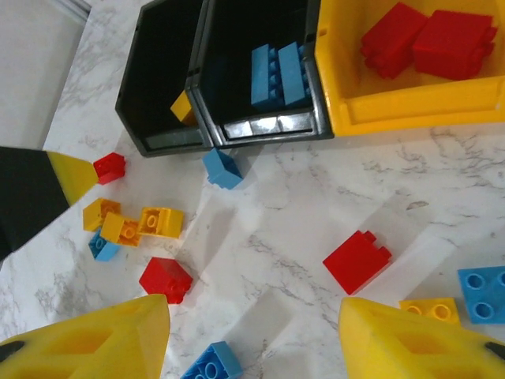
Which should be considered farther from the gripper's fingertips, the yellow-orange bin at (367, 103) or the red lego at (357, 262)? The yellow-orange bin
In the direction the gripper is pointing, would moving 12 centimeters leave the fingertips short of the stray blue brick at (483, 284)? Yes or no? No
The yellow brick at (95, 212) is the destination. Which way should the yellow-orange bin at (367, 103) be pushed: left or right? Left
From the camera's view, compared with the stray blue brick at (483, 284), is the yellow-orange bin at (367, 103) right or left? Left
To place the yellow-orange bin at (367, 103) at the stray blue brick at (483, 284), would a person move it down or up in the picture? Down
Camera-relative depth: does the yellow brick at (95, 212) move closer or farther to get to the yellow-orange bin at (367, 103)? Closer
